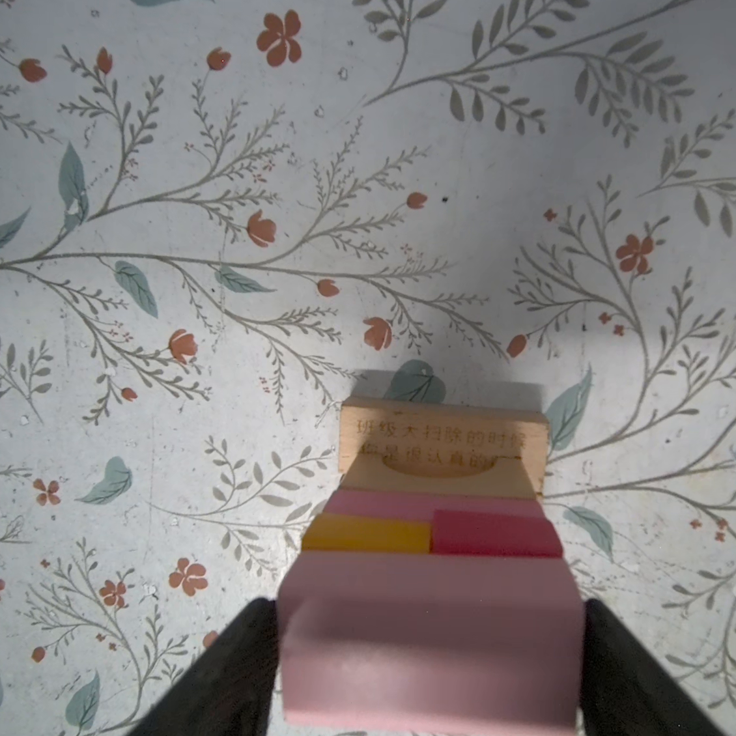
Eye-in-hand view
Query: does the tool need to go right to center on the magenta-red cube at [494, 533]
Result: Yes
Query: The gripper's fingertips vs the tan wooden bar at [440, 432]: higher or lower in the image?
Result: The gripper's fingertips are lower in the image.
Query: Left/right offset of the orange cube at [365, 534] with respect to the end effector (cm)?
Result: Just about 1.4 cm to the left.
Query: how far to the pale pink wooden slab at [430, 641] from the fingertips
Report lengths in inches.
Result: Close to 0.4 in.
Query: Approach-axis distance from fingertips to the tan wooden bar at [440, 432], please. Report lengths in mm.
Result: Roughly 70 mm.
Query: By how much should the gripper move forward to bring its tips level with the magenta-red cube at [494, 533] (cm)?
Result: About 1.5 cm.
